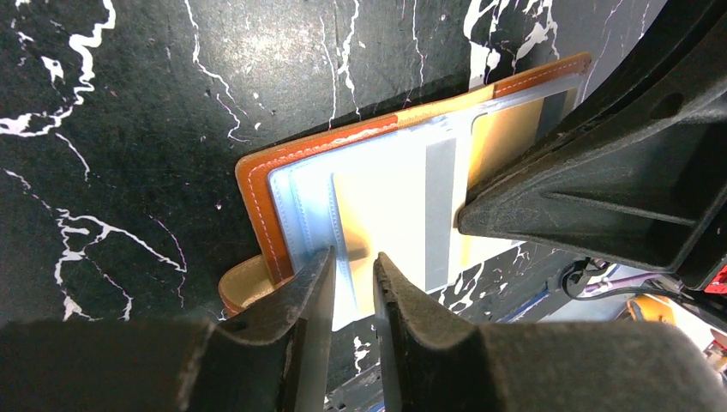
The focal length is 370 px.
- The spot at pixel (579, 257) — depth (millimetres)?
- Roughly 362 mm.
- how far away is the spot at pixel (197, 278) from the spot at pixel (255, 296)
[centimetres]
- Roughly 2.3 cm.
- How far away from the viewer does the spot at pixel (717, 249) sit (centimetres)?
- Roughly 12.5 cm.
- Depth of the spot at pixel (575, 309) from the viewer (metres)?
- Roughly 0.471 m.
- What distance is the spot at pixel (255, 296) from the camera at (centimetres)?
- Roughly 14.2 cm.
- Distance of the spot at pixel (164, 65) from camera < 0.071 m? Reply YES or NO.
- NO.
